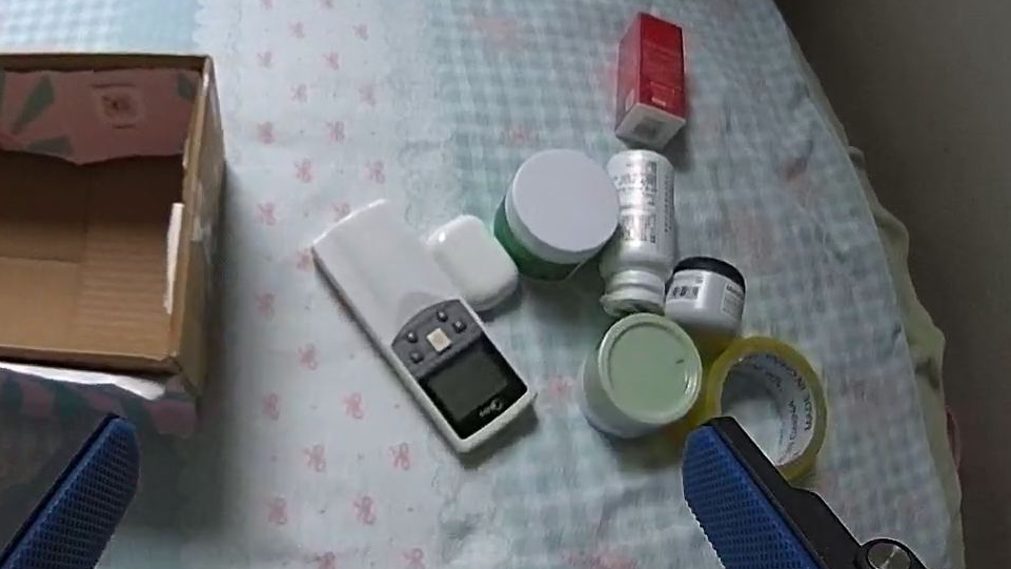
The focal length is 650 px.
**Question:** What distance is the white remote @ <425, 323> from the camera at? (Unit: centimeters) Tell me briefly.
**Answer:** 37.8 cm, roughly.

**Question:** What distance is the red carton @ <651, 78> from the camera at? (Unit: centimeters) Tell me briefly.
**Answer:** 46.1 cm, roughly.

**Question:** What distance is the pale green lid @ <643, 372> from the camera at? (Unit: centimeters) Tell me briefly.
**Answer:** 36.2 cm, roughly.

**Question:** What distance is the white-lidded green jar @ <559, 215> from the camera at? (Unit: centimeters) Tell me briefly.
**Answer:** 38.3 cm, roughly.

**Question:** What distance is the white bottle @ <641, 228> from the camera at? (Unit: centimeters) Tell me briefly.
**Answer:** 39.6 cm, roughly.

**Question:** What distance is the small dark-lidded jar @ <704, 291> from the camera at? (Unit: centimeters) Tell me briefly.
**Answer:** 37.9 cm, roughly.

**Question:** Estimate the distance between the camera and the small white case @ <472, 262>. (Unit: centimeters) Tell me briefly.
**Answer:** Estimated at 40.2 cm.

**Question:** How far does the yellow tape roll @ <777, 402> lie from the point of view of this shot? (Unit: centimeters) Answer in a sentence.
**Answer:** I'd estimate 39.6 cm.

